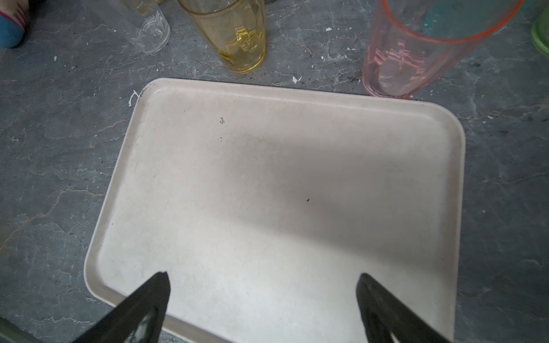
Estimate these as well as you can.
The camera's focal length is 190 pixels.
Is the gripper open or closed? The gripper is open, with its two dark fingers spread apart.
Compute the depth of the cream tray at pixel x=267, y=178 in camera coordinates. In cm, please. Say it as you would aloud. twenty-two centimetres
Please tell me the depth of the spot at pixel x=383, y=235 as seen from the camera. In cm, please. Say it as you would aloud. nineteen centimetres
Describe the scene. An empty off-white tray with rounded corners lies on a dark gray, veined surface. Several see-through glasses, including a clear, a yellow and a pink one, stand along its far side. Two dark gripper fingers reach in from the bottom edge.
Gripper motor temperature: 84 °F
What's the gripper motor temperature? The gripper motor temperature is 84 °F.
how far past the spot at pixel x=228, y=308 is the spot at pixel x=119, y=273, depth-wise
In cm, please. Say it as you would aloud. three centimetres
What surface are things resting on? A dark gray, stone-look surface
